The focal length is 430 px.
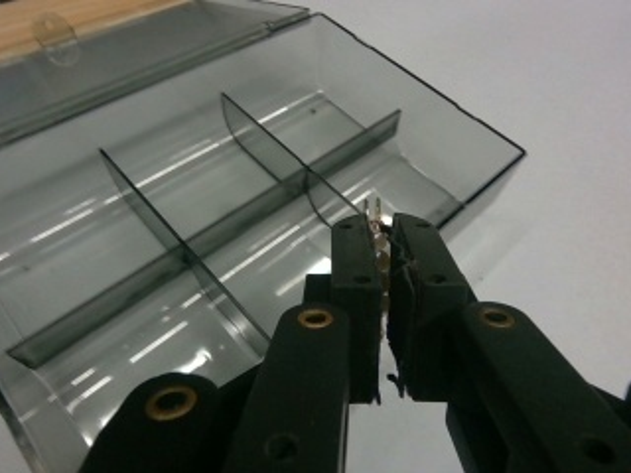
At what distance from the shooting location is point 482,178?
0.187 metres

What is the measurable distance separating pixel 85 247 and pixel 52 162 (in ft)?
0.152

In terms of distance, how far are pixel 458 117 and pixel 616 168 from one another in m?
0.119

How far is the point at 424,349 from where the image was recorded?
0.078m

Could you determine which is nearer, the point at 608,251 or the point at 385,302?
the point at 385,302

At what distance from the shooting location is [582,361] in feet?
0.541

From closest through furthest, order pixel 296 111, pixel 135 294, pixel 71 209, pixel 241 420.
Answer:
1. pixel 241 420
2. pixel 135 294
3. pixel 71 209
4. pixel 296 111

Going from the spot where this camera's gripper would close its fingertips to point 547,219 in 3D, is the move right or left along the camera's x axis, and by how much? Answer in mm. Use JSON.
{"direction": "right", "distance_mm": 98}

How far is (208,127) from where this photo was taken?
0.688 feet

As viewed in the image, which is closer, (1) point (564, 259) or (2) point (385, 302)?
(2) point (385, 302)

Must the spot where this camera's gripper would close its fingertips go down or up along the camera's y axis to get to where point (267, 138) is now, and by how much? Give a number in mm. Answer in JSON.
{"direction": "up", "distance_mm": 50}

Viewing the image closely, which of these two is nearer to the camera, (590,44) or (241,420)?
(241,420)

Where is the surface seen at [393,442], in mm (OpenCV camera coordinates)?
(27, 71, 145)

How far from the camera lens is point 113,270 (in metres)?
0.171

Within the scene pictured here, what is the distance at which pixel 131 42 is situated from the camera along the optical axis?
0.254 metres

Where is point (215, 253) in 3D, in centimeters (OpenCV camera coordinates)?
(-4.0, 0.7, 17.5)

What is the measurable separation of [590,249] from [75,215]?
23.2 cm

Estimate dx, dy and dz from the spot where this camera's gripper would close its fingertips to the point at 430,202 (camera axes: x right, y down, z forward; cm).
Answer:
(3.9, -2.3, 9.0)

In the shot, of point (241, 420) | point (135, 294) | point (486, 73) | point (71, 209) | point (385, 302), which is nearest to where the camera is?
point (241, 420)

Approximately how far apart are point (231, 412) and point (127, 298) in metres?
0.106

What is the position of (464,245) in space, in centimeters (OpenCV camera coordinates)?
(6.8, 0.4, 19.2)

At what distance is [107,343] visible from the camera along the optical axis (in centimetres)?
15.3

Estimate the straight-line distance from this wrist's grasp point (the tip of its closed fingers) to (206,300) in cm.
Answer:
8.1

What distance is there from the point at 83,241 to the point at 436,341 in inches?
6.04

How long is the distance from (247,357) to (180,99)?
11.8cm

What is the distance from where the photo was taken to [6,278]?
6.53 inches

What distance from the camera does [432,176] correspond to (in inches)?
8.21
